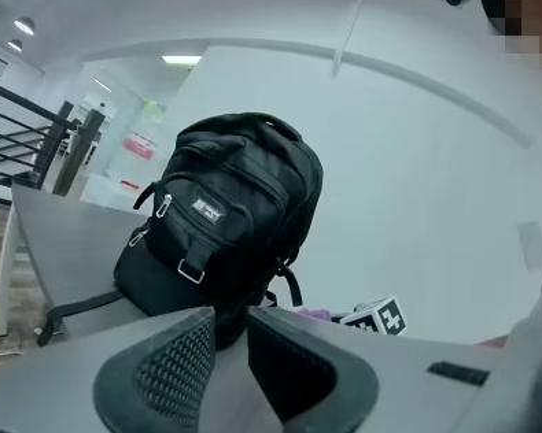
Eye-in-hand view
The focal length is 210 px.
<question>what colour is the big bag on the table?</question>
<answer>the bag is black.</answer>
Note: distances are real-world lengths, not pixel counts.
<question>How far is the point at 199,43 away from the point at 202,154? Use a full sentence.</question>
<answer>The Euclidean distance from the point at 199,43 to the point at 202,154 measures 1705mm.</answer>
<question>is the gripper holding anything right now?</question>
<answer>no, its jaws are open and don't seem to be holding anything.</answer>
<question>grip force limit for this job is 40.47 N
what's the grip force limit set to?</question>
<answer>40.47 N</answer>
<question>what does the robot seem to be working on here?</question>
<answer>handling or packing a bag</answer>
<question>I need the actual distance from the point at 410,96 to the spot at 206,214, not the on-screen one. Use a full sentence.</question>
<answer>The distance from the point at 410,96 to the spot at 206,214 is 1240mm.</answer>
